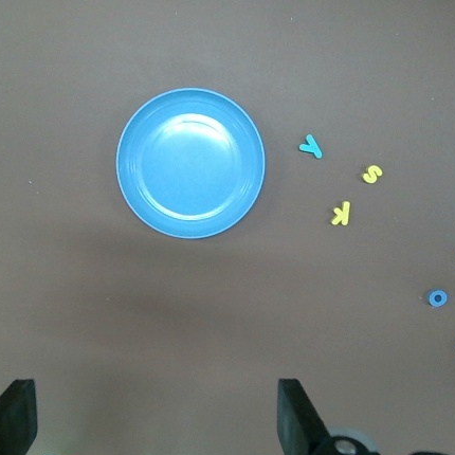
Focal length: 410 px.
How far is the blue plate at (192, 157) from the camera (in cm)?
54.2
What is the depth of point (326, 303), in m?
0.600
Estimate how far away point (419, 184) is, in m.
0.559
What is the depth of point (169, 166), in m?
0.562
